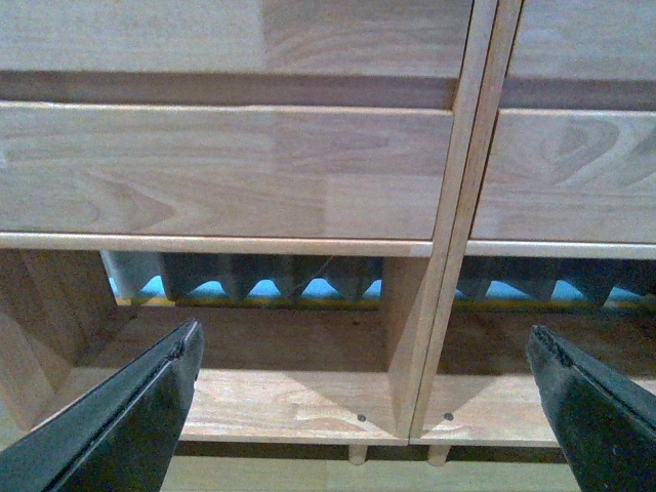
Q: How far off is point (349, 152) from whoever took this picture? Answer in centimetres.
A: roughly 37.7cm
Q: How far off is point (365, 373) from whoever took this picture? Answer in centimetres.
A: roughly 70.8cm
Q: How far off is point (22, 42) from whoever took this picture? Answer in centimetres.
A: roughly 33.1cm
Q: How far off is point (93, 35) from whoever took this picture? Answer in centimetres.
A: roughly 32.5cm
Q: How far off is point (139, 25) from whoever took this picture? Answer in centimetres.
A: roughly 31.9cm
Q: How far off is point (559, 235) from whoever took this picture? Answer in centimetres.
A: roughly 42.3cm
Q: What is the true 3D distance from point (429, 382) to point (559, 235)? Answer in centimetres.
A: roughly 26.1cm
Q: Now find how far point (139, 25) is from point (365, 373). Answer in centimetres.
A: roughly 59.1cm
